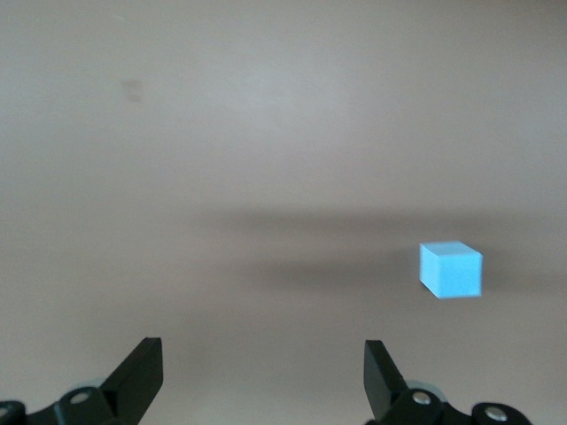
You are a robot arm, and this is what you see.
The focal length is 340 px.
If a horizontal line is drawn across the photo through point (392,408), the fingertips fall above it.
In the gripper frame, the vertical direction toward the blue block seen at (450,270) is down.
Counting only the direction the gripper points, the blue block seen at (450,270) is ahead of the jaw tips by 28.8 cm.
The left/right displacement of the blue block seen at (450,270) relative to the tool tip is 22.8 cm right.
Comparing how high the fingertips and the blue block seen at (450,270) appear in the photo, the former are lower.
